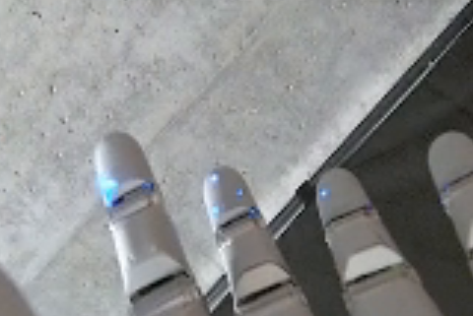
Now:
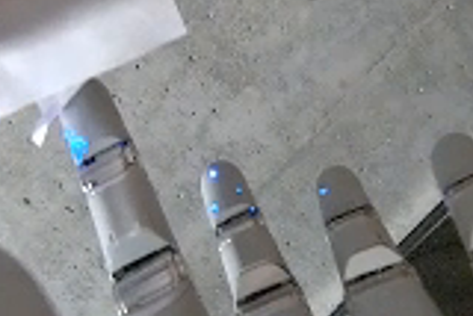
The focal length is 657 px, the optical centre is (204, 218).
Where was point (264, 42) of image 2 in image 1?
out of view
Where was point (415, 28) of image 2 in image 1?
out of view
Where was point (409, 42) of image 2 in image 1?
out of view
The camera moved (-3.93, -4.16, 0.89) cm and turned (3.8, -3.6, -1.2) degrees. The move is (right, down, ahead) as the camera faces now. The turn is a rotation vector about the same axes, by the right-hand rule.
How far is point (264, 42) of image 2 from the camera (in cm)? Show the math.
In image 1: out of view, so can't triangulate
Estimated depth ≈ 81.6 cm
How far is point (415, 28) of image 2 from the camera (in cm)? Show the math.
In image 1: out of view, so can't triangulate
Estimated depth ≈ 82.7 cm
